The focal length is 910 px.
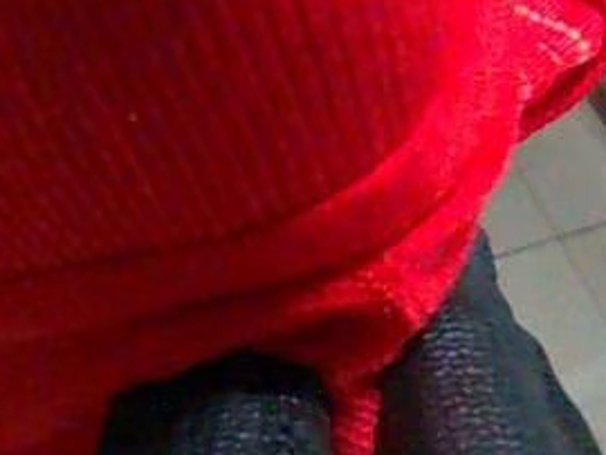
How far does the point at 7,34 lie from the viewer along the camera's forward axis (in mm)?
52

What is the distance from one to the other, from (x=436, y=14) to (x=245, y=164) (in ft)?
0.049

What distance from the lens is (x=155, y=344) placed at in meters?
0.063

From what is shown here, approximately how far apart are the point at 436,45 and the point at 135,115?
1.9 cm

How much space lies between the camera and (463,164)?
0.065 meters

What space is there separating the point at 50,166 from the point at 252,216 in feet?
0.042

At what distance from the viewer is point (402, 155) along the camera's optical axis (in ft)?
0.190

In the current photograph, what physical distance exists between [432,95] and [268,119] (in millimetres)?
11

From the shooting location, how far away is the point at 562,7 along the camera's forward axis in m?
0.086

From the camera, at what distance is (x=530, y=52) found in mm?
82

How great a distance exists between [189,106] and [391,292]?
19 millimetres

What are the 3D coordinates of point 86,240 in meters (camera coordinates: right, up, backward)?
(-0.014, -0.001, -0.058)

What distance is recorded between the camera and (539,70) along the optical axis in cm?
8.4

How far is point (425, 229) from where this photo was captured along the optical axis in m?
0.063

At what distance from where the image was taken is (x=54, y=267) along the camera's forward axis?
6.0 cm

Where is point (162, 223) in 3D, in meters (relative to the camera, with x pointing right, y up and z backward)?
(-0.009, 0.000, -0.057)

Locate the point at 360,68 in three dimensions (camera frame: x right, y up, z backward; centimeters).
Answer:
(0.3, 1.0, -5.4)
